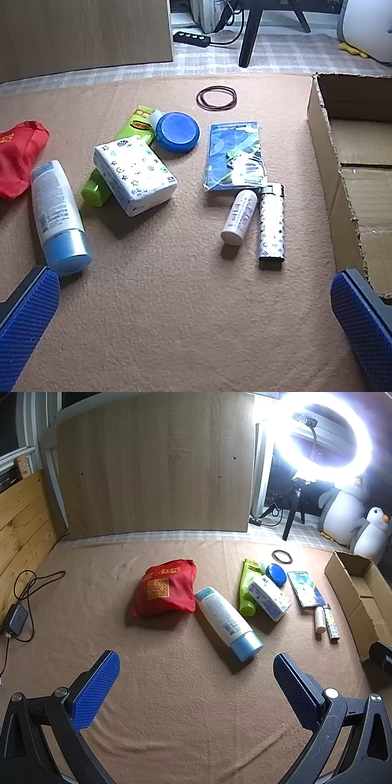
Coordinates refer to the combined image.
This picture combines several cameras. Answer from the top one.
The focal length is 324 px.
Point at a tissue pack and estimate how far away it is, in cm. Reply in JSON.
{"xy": [134, 177], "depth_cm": 29.2}
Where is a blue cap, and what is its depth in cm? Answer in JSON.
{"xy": [67, 252], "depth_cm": 25.9}
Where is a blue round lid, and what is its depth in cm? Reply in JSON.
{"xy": [177, 134], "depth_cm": 35.4}
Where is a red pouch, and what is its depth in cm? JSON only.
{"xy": [4, 164], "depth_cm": 32.1}
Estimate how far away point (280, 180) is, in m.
0.323
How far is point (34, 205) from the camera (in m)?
0.306
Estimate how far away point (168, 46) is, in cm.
47.9
